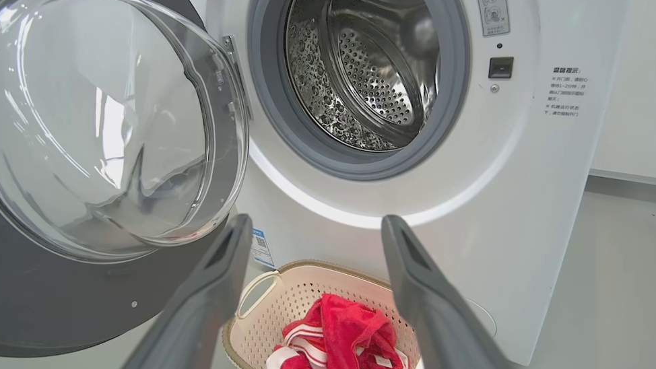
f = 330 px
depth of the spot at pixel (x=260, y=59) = 51.0 cm.
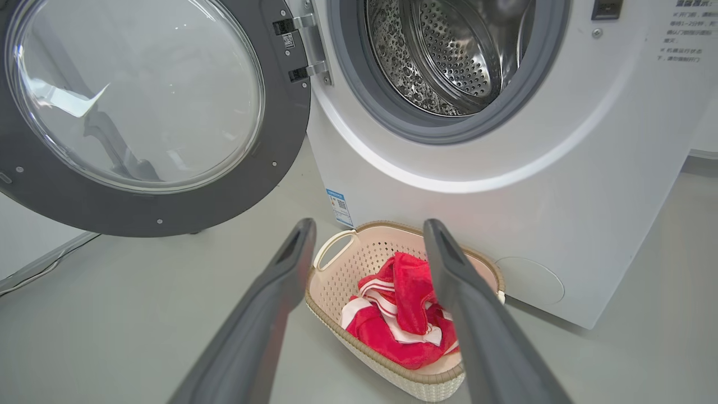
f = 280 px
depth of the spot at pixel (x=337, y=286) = 51.2 cm.
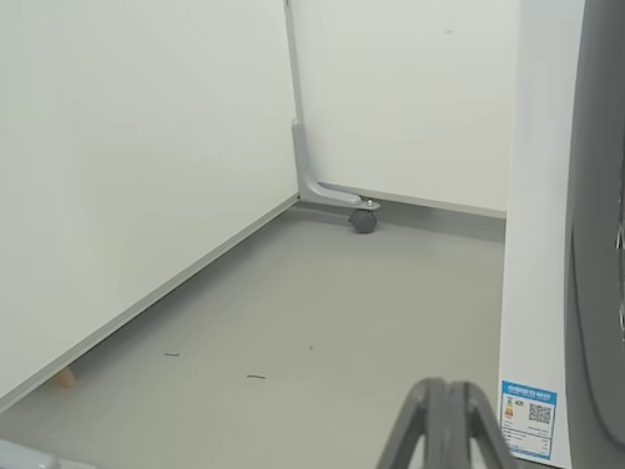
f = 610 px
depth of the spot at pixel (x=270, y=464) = 75.4 cm.
